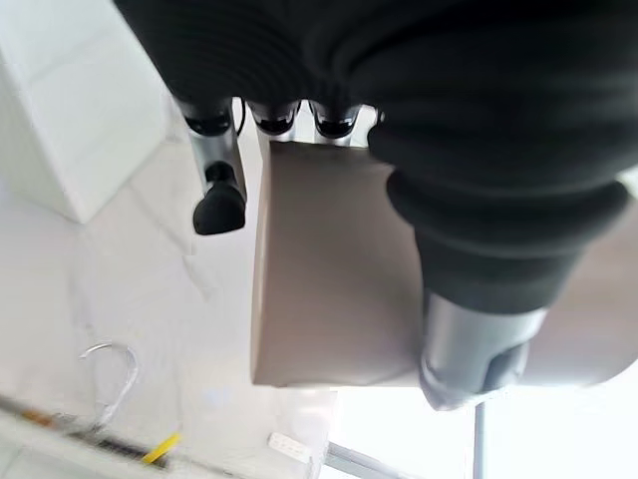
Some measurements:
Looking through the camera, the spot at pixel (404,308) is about 3.8 in away.
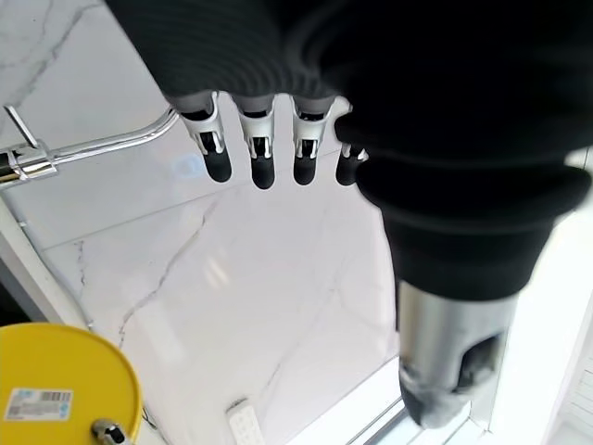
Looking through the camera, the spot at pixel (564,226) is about 53.4 in away.
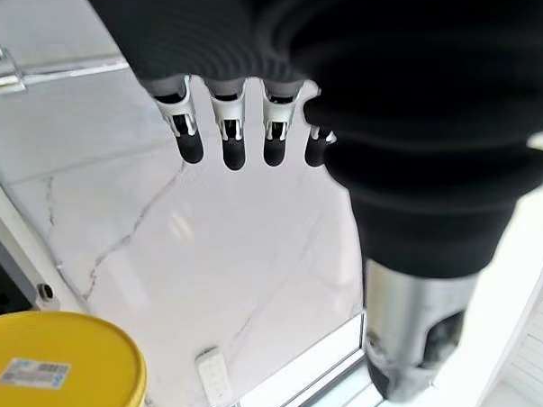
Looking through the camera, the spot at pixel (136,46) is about 3.1 in away.
